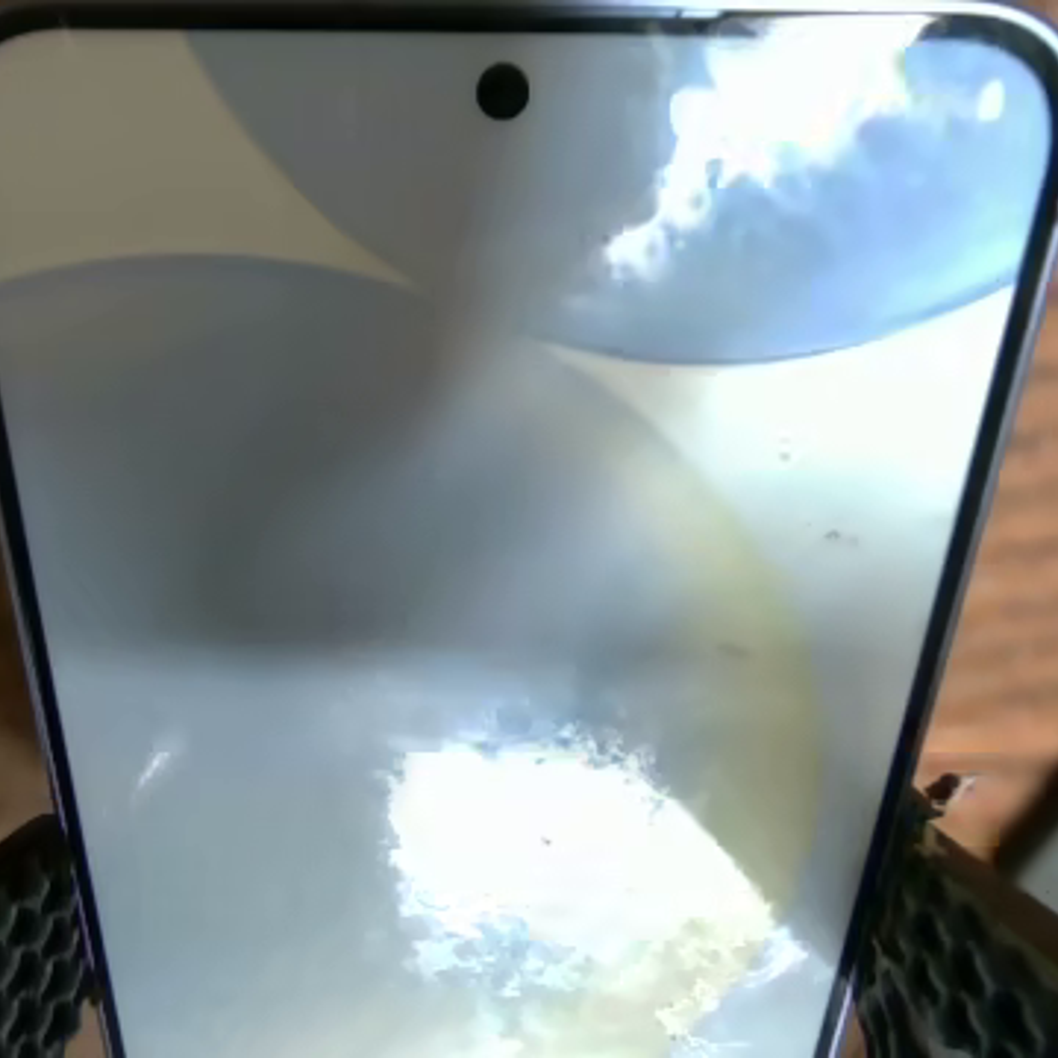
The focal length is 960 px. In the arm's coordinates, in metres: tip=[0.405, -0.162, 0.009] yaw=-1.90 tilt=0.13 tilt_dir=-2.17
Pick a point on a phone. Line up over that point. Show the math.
Phone: at (504, 312)
Spot straight below the gripper: (428, 868)
Error right in the image ≈ 0.005 m
Error up in the image ≈ 0.056 m
Image right, in the arm's axes = (cos(yaw), sin(yaw)) = (cos(-1.90), sin(-1.90)) = (-0.323, -0.946)
Image up, in the arm's axes = (-sin(yaw), cos(yaw)) = (0.946, -0.323)
Move = error right * image right + error up * image up = 0.005 * (-0.323, -0.946) + 0.056 * (0.946, -0.323) = (0.051, -0.023) m
New position = tip + move = (0.405, -0.162) + (0.051, -0.023) = (0.456, -0.185) m
Length of the move = sqrt(0.051^2 + (-0.023)^2) = 0.056 m
Already lined up (within 0.02 m)? 0.056 >= 0.02, so no
